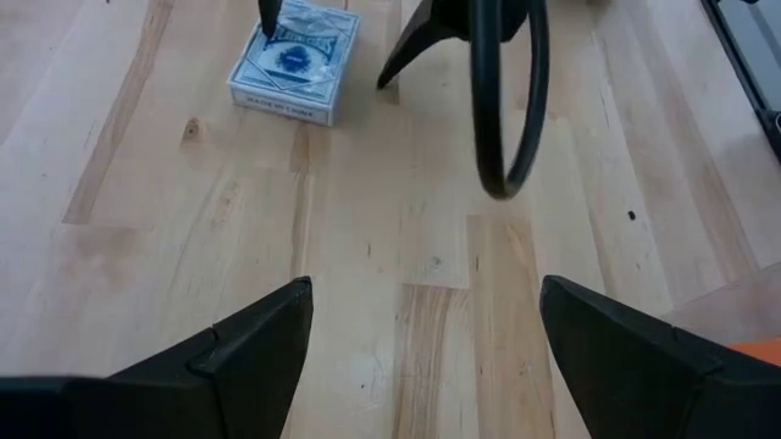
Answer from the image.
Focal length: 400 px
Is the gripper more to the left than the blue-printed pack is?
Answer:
no
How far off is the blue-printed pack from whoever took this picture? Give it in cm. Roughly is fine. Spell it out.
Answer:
twenty-five centimetres
